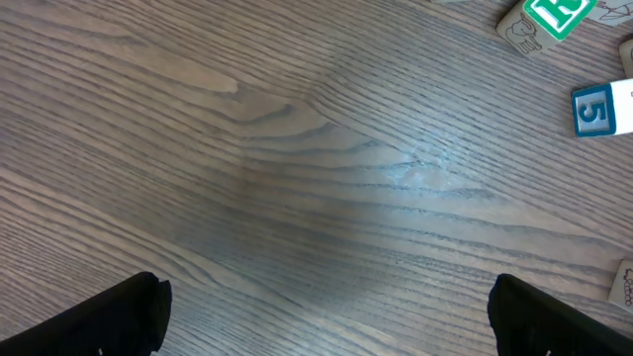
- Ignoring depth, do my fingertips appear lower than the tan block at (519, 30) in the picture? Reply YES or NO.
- YES
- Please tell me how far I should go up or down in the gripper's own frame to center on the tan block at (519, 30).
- up by 6.8 cm
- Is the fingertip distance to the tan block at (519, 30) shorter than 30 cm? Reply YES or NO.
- YES
